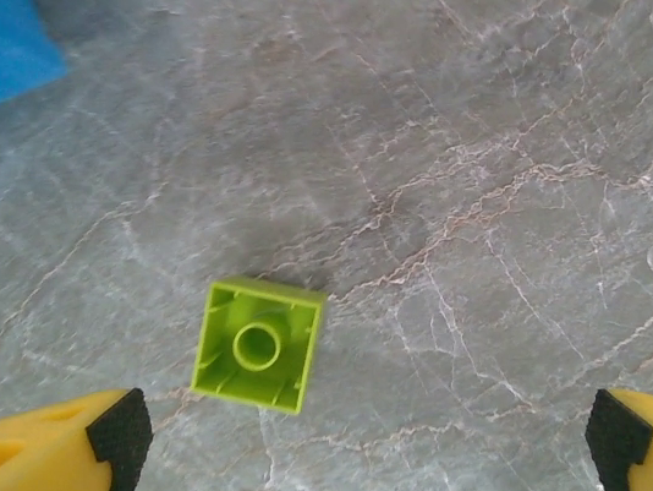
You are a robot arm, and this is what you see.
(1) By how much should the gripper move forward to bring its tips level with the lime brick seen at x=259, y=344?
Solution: 4.7 centimetres.
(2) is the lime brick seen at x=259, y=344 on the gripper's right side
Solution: No.
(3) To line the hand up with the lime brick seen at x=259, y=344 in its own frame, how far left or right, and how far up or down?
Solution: Left by 3.3 centimetres, down by 2.2 centimetres.
